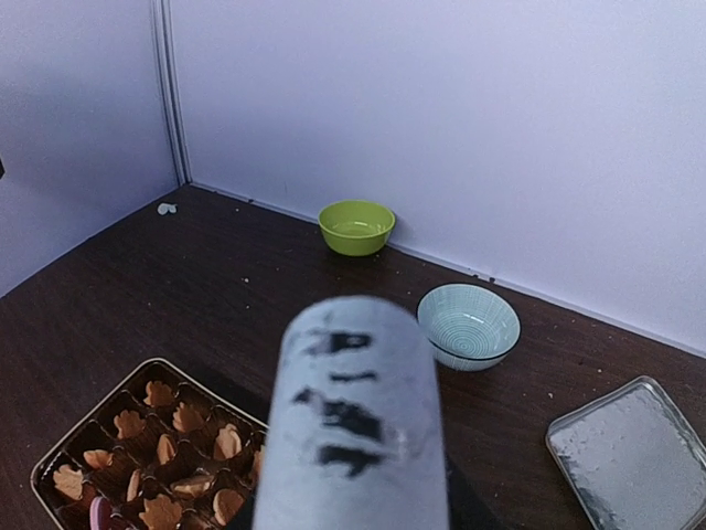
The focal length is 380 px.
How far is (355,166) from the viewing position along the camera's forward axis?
0.569 meters

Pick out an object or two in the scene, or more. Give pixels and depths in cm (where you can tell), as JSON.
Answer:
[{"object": "clear rectangular lid", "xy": [629, 453]}, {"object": "blurred white shaft", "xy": [359, 410], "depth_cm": 7.7}]

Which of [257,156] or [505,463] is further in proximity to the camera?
[257,156]

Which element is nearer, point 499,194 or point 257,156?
point 499,194

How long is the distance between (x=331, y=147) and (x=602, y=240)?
1.393 feet

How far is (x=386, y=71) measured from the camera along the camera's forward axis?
466 mm

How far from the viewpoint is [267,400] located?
1.154ft

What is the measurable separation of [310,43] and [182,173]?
0.463 metres

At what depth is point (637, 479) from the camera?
0.256 m

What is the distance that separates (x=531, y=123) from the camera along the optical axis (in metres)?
0.408

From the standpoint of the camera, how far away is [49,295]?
1.477 feet

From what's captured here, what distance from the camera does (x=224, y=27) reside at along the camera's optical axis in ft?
1.799

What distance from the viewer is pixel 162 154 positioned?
2.416 ft

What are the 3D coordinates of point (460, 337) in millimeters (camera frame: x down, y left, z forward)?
(85, -116, 411)

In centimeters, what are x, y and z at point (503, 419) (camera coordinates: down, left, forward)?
(15.8, -14.6, 33.6)

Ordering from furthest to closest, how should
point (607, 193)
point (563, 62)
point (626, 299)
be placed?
1. point (626, 299)
2. point (607, 193)
3. point (563, 62)

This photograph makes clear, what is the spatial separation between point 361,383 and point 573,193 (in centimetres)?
45.0

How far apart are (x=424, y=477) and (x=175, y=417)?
287 millimetres
